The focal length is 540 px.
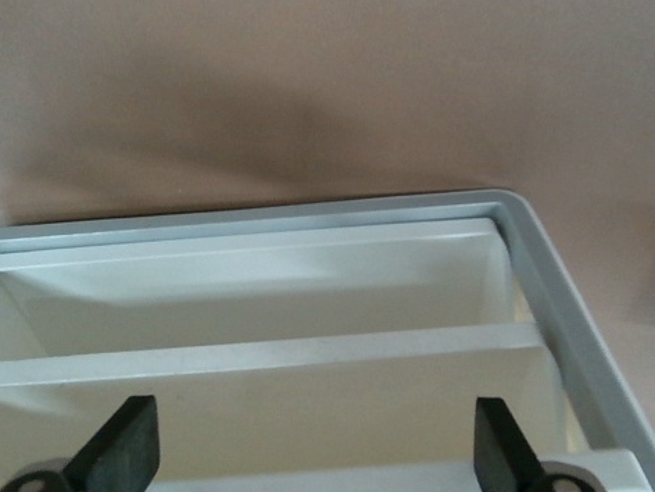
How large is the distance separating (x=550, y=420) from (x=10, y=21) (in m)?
0.264

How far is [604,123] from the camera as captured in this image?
0.793ft

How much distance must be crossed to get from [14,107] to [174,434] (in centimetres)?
16.0

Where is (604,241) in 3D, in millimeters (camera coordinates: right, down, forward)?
(152, -3, 289)

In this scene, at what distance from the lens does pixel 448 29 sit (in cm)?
21.5

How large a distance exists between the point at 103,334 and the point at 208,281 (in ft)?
0.242

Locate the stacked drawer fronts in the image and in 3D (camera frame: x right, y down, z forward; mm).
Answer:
(249, 302), at (-42, 30, 293)

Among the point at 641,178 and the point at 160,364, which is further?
the point at 641,178

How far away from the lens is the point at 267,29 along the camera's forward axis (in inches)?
8.53

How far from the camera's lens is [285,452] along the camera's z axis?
9.82 inches

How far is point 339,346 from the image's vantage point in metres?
0.210

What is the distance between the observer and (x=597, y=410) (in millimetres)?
175

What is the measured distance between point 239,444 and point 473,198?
6.21 inches

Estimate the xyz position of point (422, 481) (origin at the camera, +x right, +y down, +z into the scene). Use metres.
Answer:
(0.028, 0.068, 0.157)

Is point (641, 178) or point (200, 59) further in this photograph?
point (641, 178)

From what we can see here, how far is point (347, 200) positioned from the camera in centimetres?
27.3

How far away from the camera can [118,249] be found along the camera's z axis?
26.6 centimetres

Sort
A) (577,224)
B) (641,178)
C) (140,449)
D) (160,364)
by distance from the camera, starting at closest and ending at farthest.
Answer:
(140,449) → (160,364) → (641,178) → (577,224)
